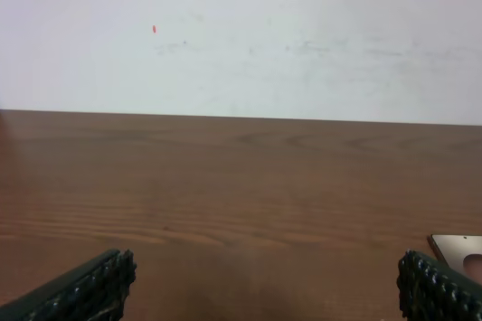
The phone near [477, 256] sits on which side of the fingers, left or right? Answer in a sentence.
The lateral correction needed for the phone near [477, 256] is to the right.
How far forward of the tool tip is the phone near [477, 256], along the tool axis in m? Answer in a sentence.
Ignoring sideways offset, the phone near [477, 256] is ahead of the fingertips along the approach axis by 0.171 meters.
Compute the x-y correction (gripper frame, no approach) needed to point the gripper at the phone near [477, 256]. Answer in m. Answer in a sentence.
The in-plane displacement from the gripper axis to the phone near [477, 256] amounts to 0.232 meters right and 0.160 meters down.
